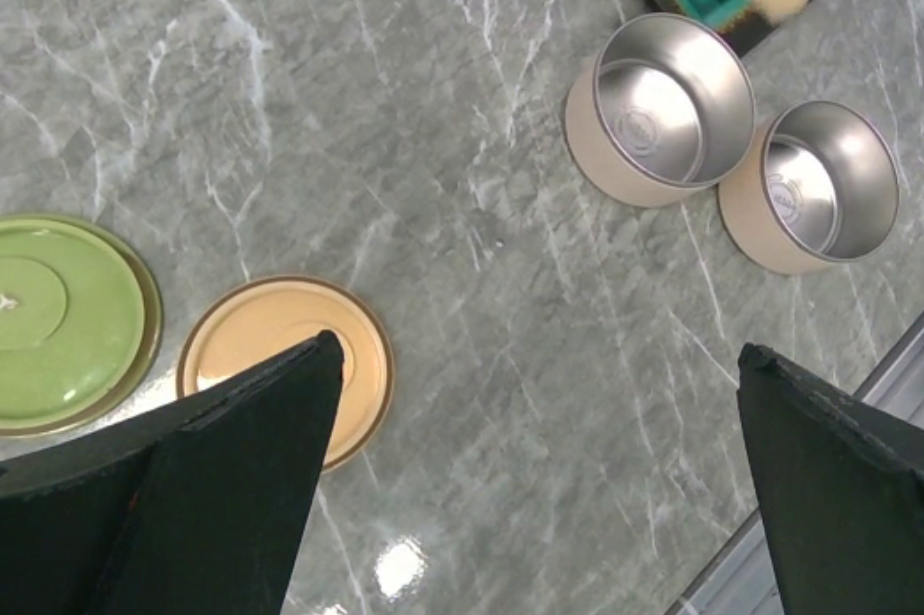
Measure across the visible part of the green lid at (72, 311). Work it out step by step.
Actual size ≈ 9.9 cm
Endpoints: (72, 224), (72, 417)
Size in pixels = 417 − 224 = 193 px
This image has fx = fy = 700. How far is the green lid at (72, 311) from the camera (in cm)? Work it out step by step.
Distance from the camera = focal length × actual size / size in pixels = 700 × 9.9 / 193 = 35.9 cm
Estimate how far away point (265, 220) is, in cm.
40.2
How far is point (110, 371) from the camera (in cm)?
35.5
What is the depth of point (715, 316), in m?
0.496
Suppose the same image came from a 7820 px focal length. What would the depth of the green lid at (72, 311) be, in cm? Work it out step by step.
Distance from the camera = focal length × actual size / size in pixels = 7820 × 9.9 / 193 = 401.1 cm
